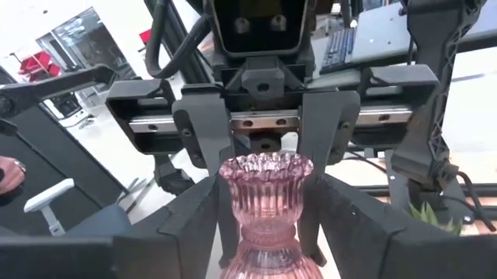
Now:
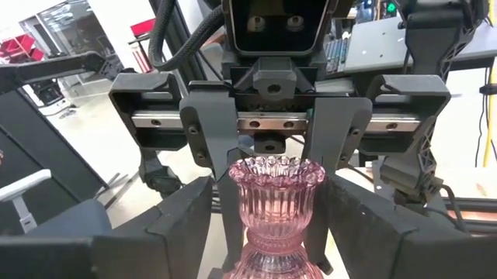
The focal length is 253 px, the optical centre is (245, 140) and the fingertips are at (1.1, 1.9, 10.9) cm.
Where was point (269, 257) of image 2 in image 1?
[262, 252]
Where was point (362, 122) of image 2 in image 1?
[351, 115]
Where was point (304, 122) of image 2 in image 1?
[296, 119]
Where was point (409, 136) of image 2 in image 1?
[402, 126]
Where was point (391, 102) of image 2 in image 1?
[383, 94]
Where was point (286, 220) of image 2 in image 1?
[275, 214]
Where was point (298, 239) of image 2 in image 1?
[290, 233]
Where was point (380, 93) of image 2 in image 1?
[369, 86]
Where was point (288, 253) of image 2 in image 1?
[281, 246]
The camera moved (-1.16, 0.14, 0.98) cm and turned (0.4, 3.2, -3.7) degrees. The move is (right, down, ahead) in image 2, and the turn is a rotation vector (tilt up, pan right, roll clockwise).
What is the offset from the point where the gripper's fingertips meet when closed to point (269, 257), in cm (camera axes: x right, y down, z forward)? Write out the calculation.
Match in image 1: (262, 252)
Lens distortion: small
With the camera's turn undone = (262, 252) rotated by (-0.4, -3.2, 3.7) degrees = (241, 254)
Shift in x = 241 − 269 = -28 px
Pixels from centre = 241 − 245 = -4 px
Depth = (focal length × move right − pixels from centre × move ahead) / shift = (253 × (-1.16) − (-4) × 0.98) / (-28) = (-293.48 − (-3.92)) / (-28) = -289.56 / (-28) = 10.3 cm
Right of the camera = (x − centre x) × depth / focal length = (269 − 245) × 10.3 / 253 = 1.0 cm
Down from the camera = (y − centre y) × depth / focal length = (257 − 140) × 10.3 / 253 = 4.8 cm
From the fingertips = (right, down, depth) − fingertips = (1.0, 4.8, 10.3) − (1.1, 1.9, 10.9) = (-0.1, 2.9, -0.6) cm
Between the fingers? no
